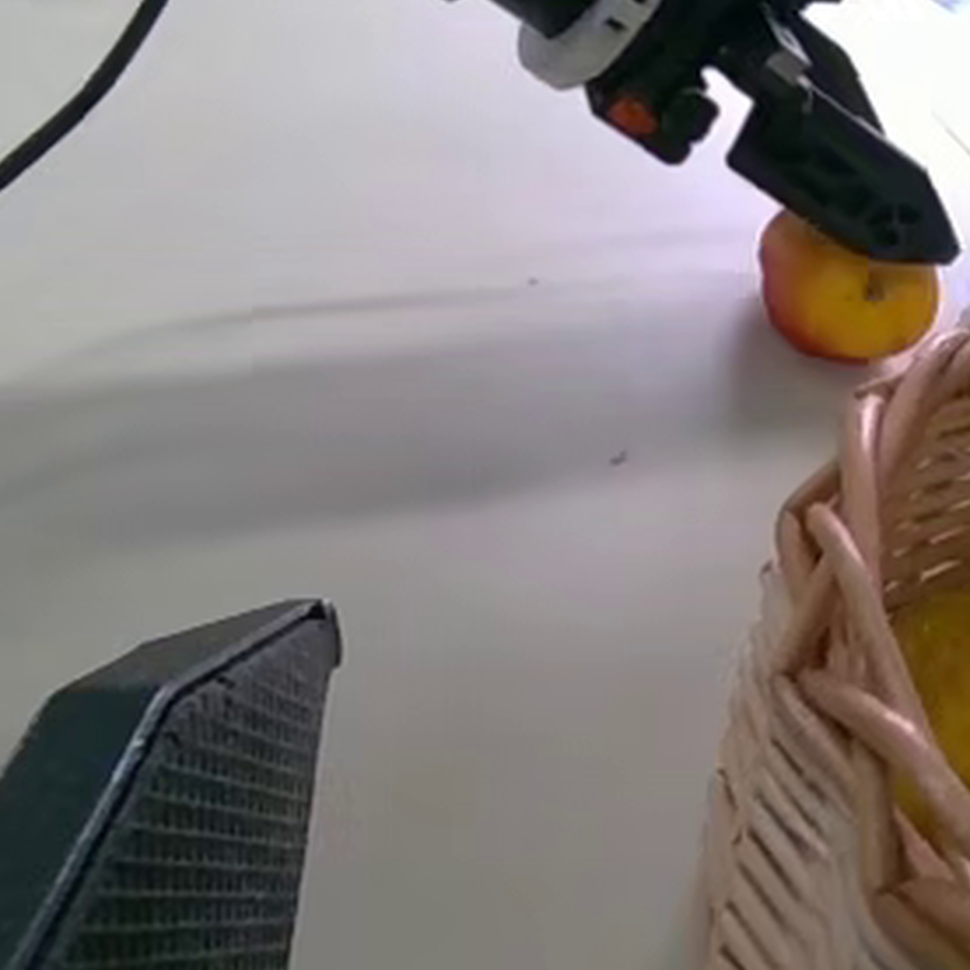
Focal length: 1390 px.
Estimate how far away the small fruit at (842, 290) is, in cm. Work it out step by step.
True span ≈ 3.0 cm
Edge pixels: (818, 354), (856, 256)
Apparent span = √((856 - 818)² + (354 - 256)²) = 105 px
Depth = focal length · true span / apparent span = 1390 · 3.0 / 105 = 39.7 cm
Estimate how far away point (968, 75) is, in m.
0.636
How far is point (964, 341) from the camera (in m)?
0.222
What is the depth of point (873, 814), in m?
0.147
